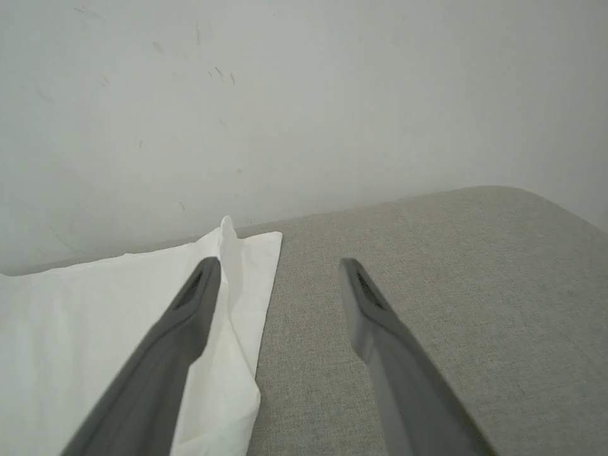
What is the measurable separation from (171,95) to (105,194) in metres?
0.232

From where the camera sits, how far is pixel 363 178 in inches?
23.55

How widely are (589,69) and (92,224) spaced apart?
937 millimetres

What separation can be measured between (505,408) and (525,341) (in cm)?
6.3

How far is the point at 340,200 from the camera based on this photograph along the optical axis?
616 millimetres

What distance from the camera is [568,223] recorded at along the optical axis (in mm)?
376

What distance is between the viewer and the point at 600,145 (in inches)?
24.35

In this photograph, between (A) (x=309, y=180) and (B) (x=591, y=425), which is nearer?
(B) (x=591, y=425)

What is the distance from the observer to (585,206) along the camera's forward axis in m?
0.697

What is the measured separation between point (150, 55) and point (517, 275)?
21.35 inches

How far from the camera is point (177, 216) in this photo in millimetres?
594

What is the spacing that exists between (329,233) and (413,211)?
0.124m

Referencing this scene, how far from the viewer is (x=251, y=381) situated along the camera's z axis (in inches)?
9.29

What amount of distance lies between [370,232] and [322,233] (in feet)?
0.200

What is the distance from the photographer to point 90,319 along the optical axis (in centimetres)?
31.1

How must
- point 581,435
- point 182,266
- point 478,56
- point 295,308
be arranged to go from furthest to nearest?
point 478,56, point 182,266, point 295,308, point 581,435

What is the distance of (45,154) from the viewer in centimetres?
49.8

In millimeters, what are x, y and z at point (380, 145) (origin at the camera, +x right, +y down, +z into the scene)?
(136, -146, 567)

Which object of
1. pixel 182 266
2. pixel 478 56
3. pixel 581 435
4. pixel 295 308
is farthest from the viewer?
pixel 478 56

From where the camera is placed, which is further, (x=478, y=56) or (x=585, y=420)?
(x=478, y=56)

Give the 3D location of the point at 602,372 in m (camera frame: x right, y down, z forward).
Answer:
(0.206, 0.100, 0.217)

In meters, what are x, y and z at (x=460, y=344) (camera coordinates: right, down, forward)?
(0.121, 0.090, 0.247)

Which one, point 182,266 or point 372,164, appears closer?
point 182,266
